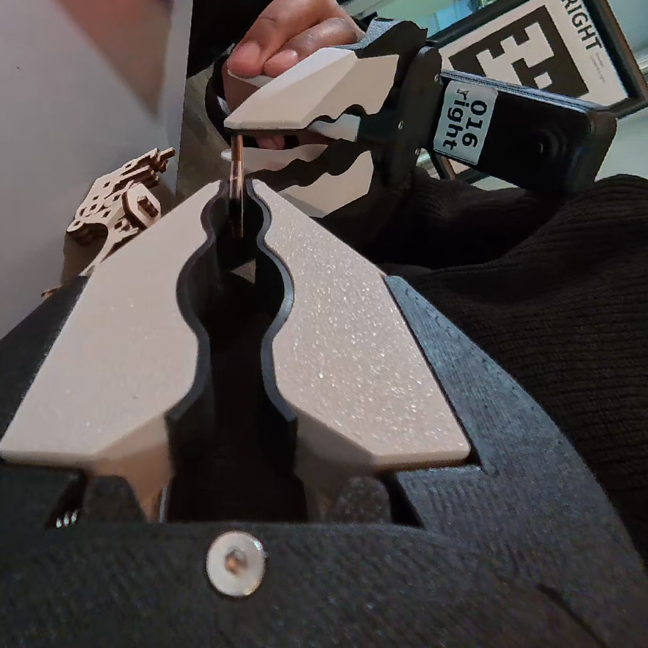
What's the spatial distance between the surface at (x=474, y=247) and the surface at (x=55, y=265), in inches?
Just about 13.0 in.

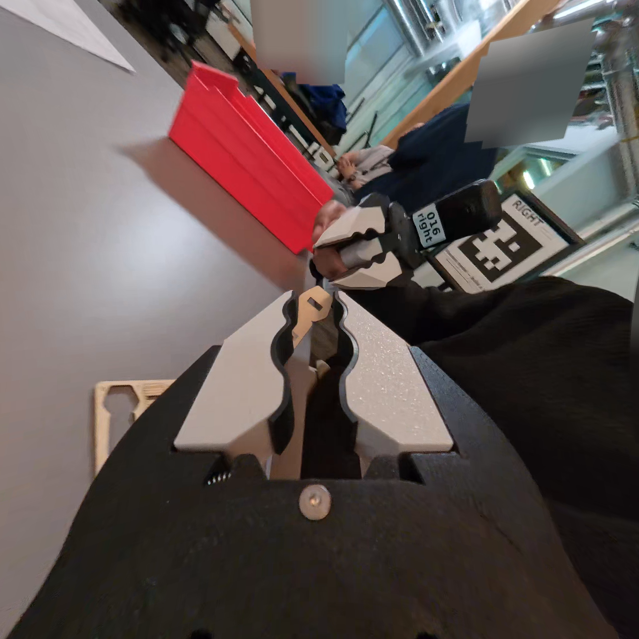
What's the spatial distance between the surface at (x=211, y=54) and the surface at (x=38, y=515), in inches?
Just about 219.2 in.

